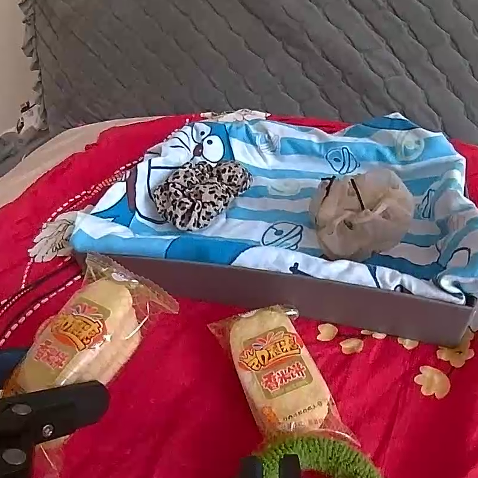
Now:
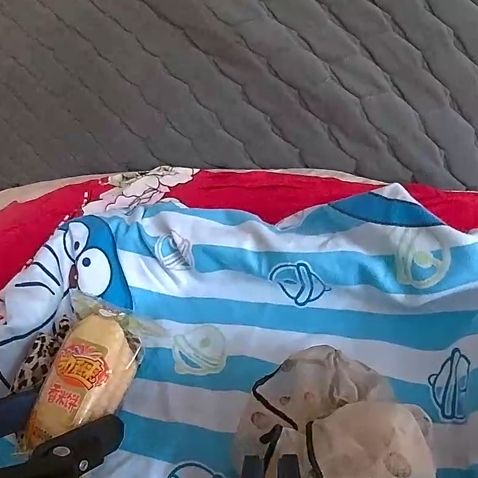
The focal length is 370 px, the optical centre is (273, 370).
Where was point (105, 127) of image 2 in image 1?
[194, 81]
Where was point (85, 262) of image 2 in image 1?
[209, 142]
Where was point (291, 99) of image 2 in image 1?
[335, 74]
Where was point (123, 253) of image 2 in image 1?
[234, 140]
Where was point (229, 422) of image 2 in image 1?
[304, 210]
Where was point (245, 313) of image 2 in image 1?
[309, 175]
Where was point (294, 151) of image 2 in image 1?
[335, 111]
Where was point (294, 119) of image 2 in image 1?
[336, 89]
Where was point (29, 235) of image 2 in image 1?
[143, 139]
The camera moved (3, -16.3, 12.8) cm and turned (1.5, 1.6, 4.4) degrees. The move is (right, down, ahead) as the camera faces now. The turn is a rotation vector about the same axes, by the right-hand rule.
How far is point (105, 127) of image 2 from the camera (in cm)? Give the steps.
Same point in image 1: (194, 81)
Lens distortion: too large to triangulate
Depth ~ 37.5 cm
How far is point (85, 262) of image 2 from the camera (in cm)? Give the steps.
Same point in image 1: (209, 142)
Lens distortion: too large to triangulate
Depth ~ 22.7 cm
